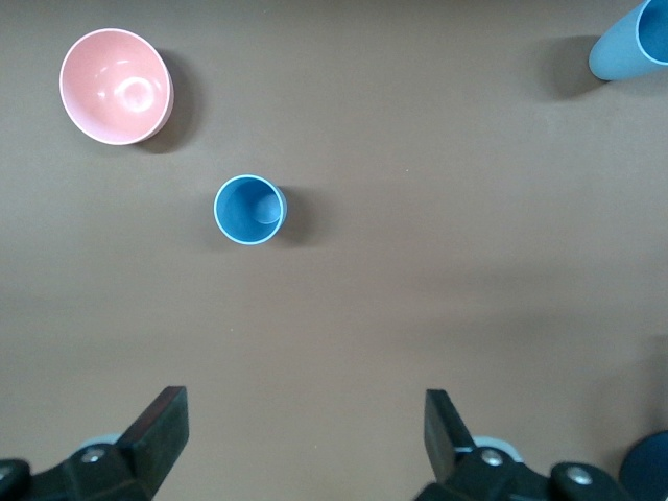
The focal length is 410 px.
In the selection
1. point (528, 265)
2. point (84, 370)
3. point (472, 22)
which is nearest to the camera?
point (472, 22)

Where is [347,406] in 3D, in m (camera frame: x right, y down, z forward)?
(0.016, 0.231, 0.604)

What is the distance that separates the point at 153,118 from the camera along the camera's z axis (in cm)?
52.7

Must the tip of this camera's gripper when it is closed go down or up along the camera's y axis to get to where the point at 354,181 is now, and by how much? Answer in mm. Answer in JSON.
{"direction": "up", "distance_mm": 157}

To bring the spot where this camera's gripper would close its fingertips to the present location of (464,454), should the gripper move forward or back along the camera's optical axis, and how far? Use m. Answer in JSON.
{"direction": "back", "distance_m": 0.053}

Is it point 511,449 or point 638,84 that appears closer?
point 638,84

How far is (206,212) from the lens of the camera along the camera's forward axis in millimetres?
564

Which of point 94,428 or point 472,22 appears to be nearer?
point 472,22

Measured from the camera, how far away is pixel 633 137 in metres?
0.538

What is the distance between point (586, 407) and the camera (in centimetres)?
59.8

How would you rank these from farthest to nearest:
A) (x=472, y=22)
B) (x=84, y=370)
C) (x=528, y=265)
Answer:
(x=84, y=370) → (x=528, y=265) → (x=472, y=22)

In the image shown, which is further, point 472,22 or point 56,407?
point 56,407

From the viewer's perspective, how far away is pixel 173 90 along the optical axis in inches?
21.19

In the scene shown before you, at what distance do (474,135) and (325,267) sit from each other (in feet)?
0.890

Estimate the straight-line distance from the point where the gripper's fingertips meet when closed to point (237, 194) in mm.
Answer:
381

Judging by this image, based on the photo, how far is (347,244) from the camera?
1.858 feet

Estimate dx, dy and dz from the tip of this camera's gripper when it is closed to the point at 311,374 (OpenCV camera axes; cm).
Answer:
(-2.6, 12.1, 43.3)

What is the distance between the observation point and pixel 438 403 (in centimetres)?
13.3

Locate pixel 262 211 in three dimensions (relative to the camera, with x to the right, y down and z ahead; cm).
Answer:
(-10.3, -5.6, 56.0)

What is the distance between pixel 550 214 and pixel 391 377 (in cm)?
32.2

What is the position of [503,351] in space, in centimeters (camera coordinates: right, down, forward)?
(24.3, 14.5, 58.6)

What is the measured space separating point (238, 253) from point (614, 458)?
2.114ft

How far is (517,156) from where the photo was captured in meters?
0.544

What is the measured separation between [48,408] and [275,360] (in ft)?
1.183

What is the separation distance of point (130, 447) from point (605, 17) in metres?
0.675

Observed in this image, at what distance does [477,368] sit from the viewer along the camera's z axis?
0.591 m

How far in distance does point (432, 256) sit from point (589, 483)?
0.484 metres
